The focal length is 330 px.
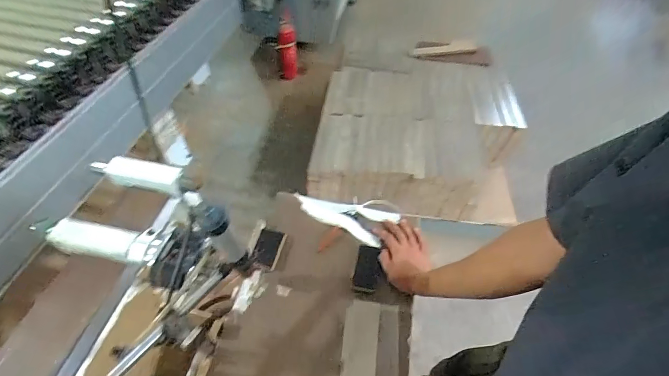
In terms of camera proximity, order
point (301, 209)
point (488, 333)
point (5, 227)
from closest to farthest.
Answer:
1. point (301, 209)
2. point (5, 227)
3. point (488, 333)

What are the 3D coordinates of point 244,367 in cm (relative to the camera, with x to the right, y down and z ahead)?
(-17.4, 34.7, 63.8)

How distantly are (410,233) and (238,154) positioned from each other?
1407mm

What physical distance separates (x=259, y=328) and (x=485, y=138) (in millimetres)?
1602

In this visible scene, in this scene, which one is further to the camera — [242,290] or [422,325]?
[422,325]

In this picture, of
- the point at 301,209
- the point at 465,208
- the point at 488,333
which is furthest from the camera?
the point at 465,208

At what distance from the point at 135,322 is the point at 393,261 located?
0.910 meters

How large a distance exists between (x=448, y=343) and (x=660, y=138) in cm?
138.1

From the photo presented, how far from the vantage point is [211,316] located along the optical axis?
2.201 feet

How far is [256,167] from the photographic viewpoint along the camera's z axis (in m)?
2.042

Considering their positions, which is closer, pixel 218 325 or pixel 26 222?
pixel 218 325

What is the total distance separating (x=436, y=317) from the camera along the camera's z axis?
1471mm

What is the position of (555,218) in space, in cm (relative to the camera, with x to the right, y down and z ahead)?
(27.6, 3.8, 41.4)

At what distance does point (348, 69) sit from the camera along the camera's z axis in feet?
6.747

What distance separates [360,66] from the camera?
6.595 feet

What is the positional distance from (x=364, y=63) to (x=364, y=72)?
6.9 centimetres

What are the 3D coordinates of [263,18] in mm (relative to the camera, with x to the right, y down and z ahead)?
(-426, -1011, 1974)

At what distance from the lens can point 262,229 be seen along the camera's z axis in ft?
2.693

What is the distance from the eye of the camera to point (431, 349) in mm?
1451

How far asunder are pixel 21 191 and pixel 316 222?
86.4cm

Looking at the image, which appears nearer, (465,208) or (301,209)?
(301,209)

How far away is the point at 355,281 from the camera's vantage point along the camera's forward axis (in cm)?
74.7

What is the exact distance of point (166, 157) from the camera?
1.725 m
